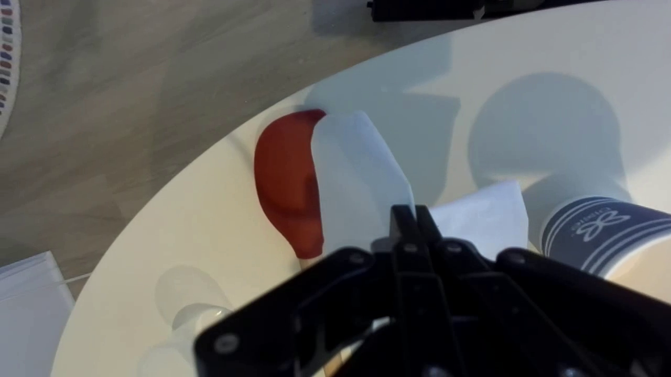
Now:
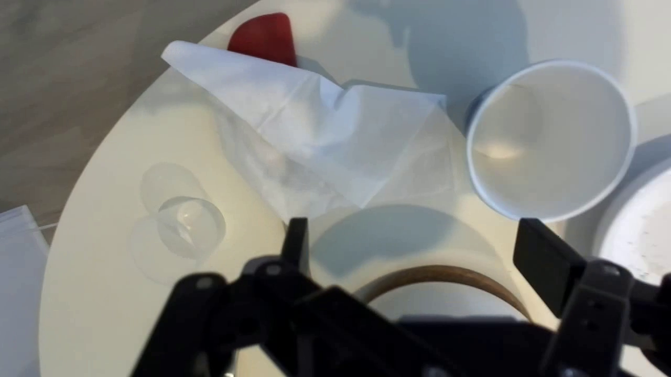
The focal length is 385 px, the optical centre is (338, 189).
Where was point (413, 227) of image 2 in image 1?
hidden
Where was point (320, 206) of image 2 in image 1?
hidden
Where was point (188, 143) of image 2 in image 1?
[209, 246]
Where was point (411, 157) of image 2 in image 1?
hidden
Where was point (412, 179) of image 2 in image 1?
hidden
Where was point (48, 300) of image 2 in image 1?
out of view
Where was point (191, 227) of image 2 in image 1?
hidden
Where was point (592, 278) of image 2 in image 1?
on the gripper
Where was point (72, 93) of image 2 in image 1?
[98, 142]
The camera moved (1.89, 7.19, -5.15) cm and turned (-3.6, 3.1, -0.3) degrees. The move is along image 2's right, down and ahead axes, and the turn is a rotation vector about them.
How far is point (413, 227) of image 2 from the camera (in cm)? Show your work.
Same point in image 1: hidden, so can't triangulate
Depth by eye ≈ 35.9 cm
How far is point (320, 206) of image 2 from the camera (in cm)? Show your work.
Same point in image 1: hidden, so can't triangulate
Depth by eye ≈ 36.8 cm
